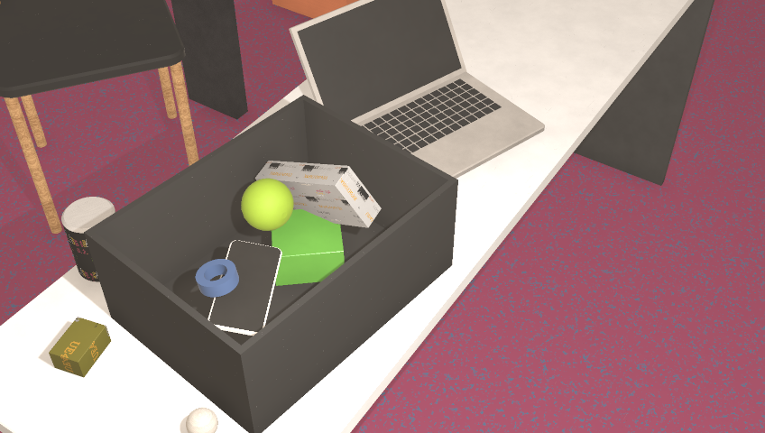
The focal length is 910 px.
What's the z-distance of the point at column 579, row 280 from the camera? Along the camera's viewing axis, the point at column 579, row 280 is 224 cm out.
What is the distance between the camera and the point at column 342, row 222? Looking through the camera, the point at column 342, row 222 is about 132 cm away.
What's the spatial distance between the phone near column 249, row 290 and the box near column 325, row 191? The direct distance between the phone near column 249, row 290 and the box near column 325, row 191 works out to 17 cm.
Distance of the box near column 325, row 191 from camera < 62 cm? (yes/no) no
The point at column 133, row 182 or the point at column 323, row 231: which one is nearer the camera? Looking at the point at column 133, row 182 and the point at column 323, row 231, the camera sits closer to the point at column 323, row 231.
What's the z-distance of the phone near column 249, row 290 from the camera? From the viewpoint of this photo, the phone near column 249, row 290 is 123 cm away.
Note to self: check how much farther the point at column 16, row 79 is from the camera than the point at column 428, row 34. The front-to-back separation from the point at column 428, row 34 back to the point at column 16, row 79 is 42 cm.
